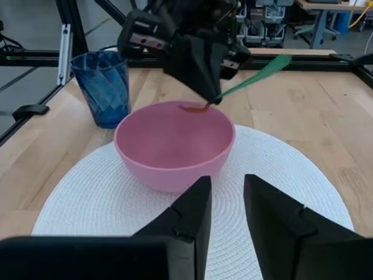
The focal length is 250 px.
The remaining forward travel before the fingers are even with the pink bowl at [174, 144] is 267 millimeters.
Right now, the blue cup at [102, 86] is 349 millimeters from the gripper tips.
Measured left/right from the fingertips, the pink bowl at [174, 144] sits 54 millimeters left.
